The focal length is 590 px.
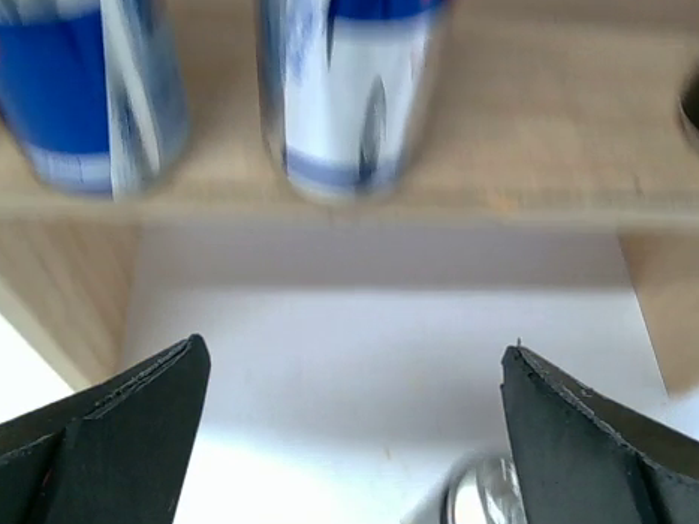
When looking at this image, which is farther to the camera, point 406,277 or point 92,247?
point 406,277

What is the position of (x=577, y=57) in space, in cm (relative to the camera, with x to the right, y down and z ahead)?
(9.4, -8.4, 23.9)

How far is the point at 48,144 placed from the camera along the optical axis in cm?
16.5

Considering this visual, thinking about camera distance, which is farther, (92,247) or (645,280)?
(645,280)

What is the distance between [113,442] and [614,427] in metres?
0.082

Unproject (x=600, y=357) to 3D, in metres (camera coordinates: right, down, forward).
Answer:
(0.179, 0.068, 0.405)

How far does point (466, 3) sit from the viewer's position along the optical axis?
0.251 m

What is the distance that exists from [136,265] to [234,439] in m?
0.143

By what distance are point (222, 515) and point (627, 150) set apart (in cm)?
28.3

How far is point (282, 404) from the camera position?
37.0cm

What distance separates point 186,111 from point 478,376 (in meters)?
0.273

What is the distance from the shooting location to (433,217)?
201 millimetres

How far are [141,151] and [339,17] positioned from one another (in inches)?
2.92

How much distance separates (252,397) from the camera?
37.1 cm

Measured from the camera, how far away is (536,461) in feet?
0.373

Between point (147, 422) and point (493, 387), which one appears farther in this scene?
point (493, 387)

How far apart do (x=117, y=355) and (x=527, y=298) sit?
0.934 feet

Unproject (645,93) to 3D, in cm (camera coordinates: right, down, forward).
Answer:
(11.9, -6.8, 23.2)

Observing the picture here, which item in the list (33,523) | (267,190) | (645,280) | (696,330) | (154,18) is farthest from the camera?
(645,280)

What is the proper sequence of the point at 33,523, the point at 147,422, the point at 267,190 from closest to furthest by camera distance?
1. the point at 33,523
2. the point at 147,422
3. the point at 267,190

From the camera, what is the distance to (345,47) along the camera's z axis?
14.2cm

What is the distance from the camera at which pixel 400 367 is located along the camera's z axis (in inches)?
15.32

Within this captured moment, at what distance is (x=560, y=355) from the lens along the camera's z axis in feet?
1.324
